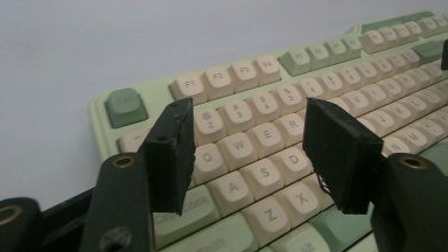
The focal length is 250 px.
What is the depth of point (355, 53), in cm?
20.3
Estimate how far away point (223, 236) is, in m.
0.11
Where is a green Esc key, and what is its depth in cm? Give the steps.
Position in the image: (126, 111)
Edges: (107, 112), (143, 101)
Size in the image = √((143 - 107)² + (112 - 101)²) = 38 px
True size ≈ 2.0 cm
Depth = focal length × true size / size in the image = 250 × 2.0 / 38 = 13.2 cm
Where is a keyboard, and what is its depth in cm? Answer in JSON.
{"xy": [259, 210], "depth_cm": 11.6}
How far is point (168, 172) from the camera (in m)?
0.07
